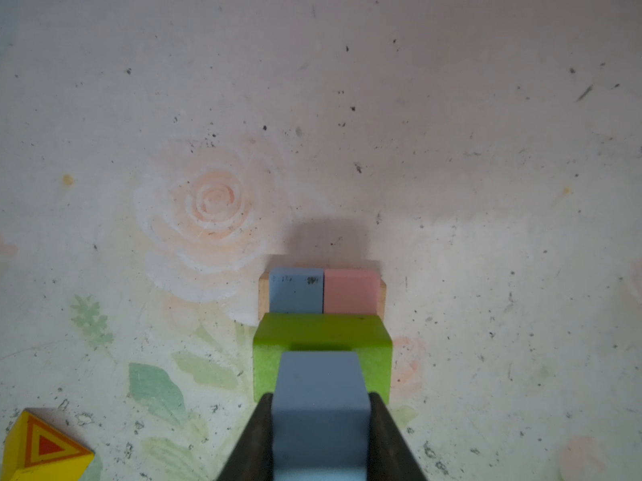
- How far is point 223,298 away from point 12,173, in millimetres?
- 139 mm
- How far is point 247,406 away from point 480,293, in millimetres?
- 171 mm
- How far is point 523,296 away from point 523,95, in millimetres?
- 114 mm
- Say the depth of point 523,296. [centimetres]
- 17.4 cm
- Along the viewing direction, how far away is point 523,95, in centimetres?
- 15.8 cm
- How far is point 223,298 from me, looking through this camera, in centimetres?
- 17.1 cm
